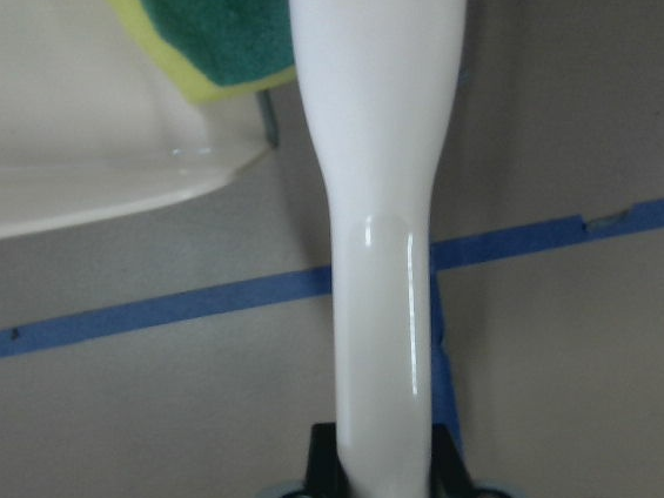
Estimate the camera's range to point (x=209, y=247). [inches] Looks like 7.1 inches.
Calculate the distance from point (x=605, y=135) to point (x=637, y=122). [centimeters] Straight line: 1.0 centimeters.
